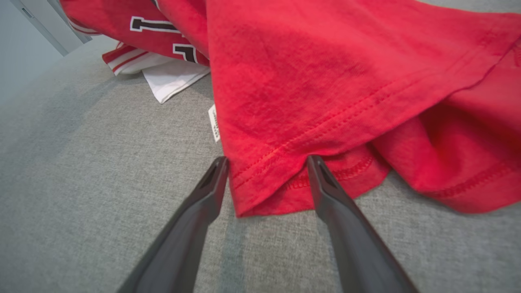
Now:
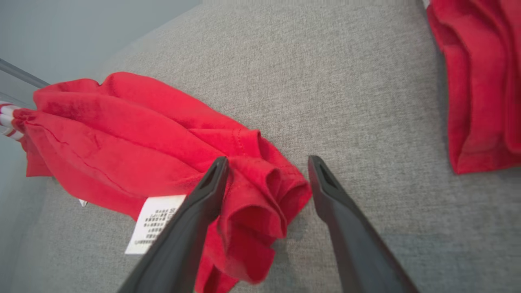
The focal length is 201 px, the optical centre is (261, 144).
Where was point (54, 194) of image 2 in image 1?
[109, 93]
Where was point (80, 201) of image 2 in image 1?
[157, 97]
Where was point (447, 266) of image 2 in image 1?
out of view
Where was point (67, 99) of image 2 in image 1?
out of view
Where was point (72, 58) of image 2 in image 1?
hidden
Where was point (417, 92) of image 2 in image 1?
out of view
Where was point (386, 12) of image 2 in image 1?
out of view
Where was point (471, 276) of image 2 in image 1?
out of view
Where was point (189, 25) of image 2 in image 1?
out of view
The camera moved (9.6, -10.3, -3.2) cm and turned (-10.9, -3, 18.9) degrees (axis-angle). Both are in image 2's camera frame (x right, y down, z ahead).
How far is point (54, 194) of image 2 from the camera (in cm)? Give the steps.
Same point in image 1: (109, 93)
Lens distortion: too large to triangulate
Depth: about 23.8 cm
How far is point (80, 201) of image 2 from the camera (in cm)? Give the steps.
Same point in image 1: (157, 97)
Lens distortion: too large to triangulate
Depth: about 20.0 cm
